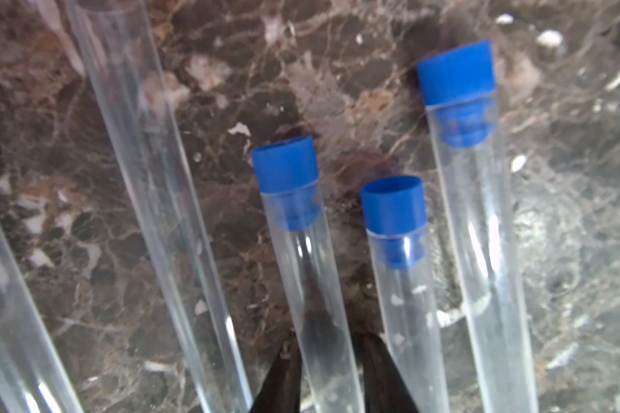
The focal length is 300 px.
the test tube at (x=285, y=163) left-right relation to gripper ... Left
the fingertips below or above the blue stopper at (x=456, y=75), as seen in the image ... Below
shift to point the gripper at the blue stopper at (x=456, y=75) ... 2.9 cm right, 7.7 cm up
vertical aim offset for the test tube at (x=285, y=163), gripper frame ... 5.7 cm up
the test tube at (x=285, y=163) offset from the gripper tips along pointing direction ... 0.7 cm
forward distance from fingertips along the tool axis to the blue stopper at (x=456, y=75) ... 0.9 cm
